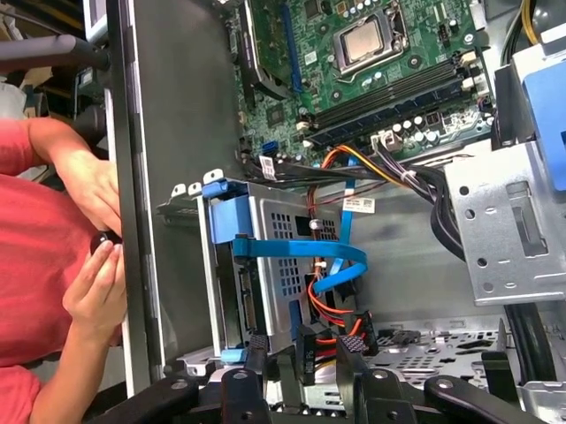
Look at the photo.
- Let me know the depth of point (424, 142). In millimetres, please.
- About 295 millimeters.
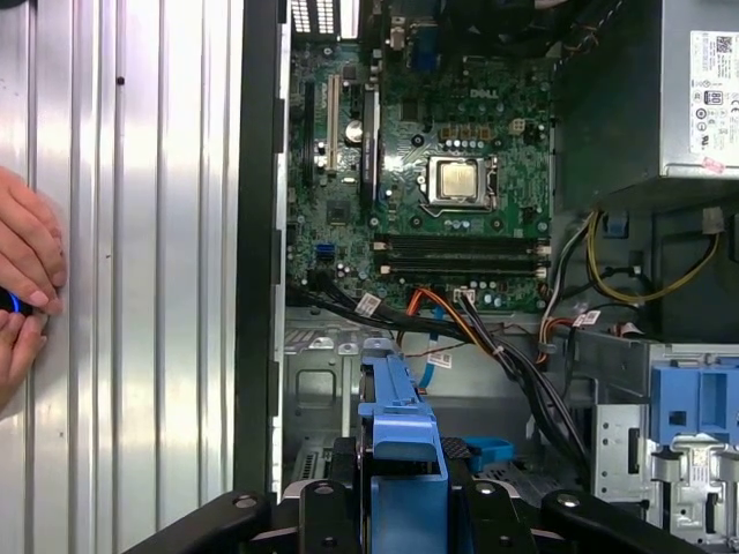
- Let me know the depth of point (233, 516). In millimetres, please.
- About 101 millimeters.
